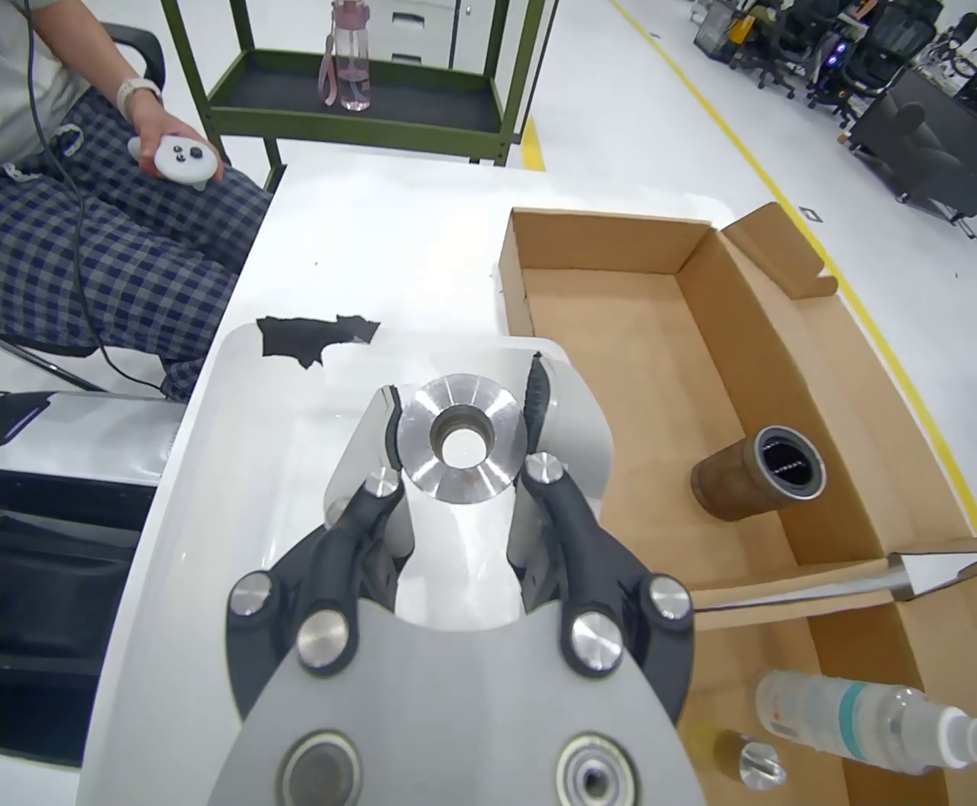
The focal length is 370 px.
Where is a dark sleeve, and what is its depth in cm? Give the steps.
Location: (758, 474)
Endpoints: (692, 492), (819, 454)
Span in pixels = sqrt((819 - 692)^2 + (492 - 454)^2) = 133 px
Actual span ≈ 8.7 cm
Depth = focal length * actual span / span in pixels = 370 * 8.7 / 133 = 24.2 cm
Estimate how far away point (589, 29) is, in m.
2.903
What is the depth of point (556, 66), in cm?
231.6
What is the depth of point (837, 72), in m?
2.849
